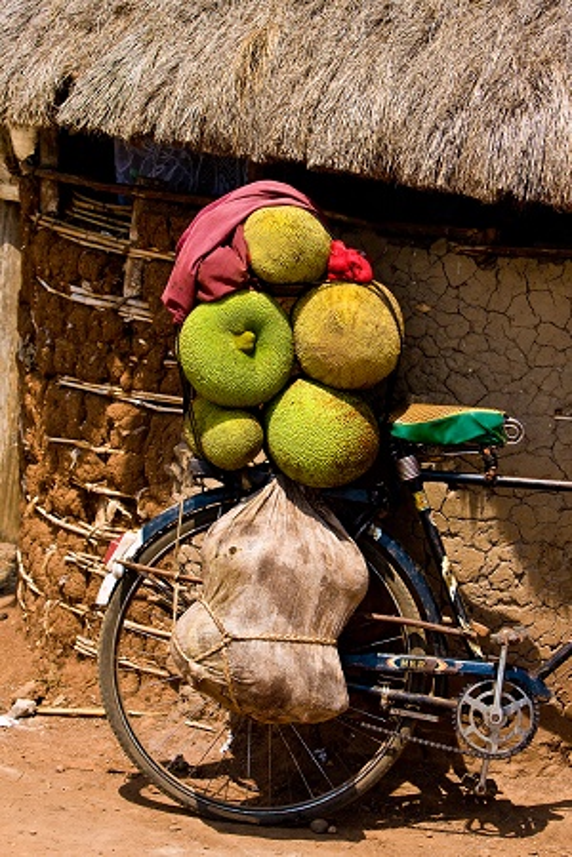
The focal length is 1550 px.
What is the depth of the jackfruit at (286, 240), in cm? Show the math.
Edges: (245, 240), (331, 240)
Actual size ~ 26.2 cm
Size in pixels = 331 - 245 = 86 px
Distance from the camera = focal length * actual size / size in pixels = 1550 * 26.2 / 86 = 472.2 cm
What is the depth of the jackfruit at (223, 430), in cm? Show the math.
Edges: (183, 425), (261, 448)
Actual size ~ 25.2 cm
Size in pixels = sqrt((261 - 183)**2 + (448 - 425)**2) = 81 px
Distance from the camera = focal length * actual size / size in pixels = 1550 * 25.2 / 81 = 482.2 cm
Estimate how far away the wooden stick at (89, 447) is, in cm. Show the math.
Edges: (46, 440), (122, 453)
Actual size ~ 29.6 cm
Size in pixels = sqrt((122 - 46)**2 + (453 - 440)**2) = 77 px
Distance from the camera = focal length * actual size / size in pixels = 1550 * 29.6 / 77 = 595.8 cm
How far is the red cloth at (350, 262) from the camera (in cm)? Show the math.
Edges: (326, 270), (372, 270)
Actual size ~ 14.3 cm
Size in pixels = 372 - 326 = 46 px
Distance from the camera = focal length * actual size / size in pixels = 1550 * 14.3 / 46 = 481.8 cm
